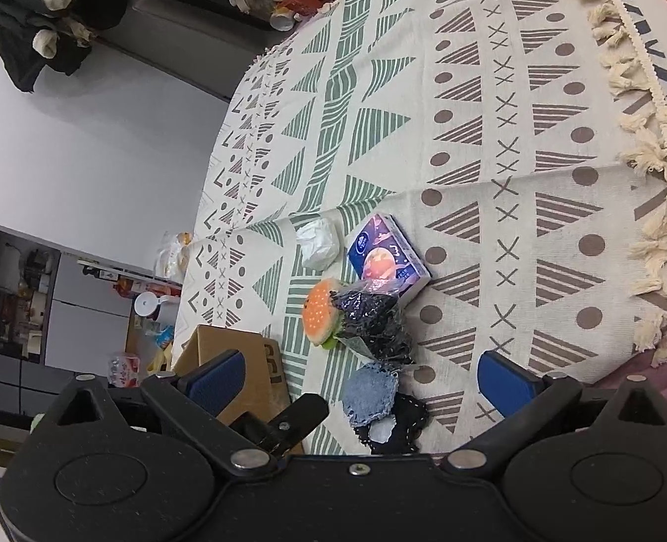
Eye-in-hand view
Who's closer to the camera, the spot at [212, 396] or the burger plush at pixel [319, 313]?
spot at [212, 396]
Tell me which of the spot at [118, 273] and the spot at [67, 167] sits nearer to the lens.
spot at [67, 167]
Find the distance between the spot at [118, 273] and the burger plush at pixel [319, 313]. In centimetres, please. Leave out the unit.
168
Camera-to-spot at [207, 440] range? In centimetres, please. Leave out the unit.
6
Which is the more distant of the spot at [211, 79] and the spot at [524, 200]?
spot at [211, 79]
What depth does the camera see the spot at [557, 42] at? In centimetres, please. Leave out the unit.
22
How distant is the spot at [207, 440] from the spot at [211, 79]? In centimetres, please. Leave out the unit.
184
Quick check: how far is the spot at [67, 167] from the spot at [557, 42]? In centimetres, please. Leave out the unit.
163
